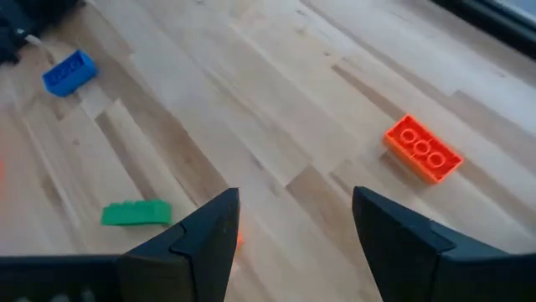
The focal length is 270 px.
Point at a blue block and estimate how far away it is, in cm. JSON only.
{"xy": [69, 75], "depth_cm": 37.5}
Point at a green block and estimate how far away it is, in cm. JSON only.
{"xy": [144, 212], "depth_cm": 28.9}
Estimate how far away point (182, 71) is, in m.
0.37
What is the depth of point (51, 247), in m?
0.33
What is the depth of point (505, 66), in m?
0.28
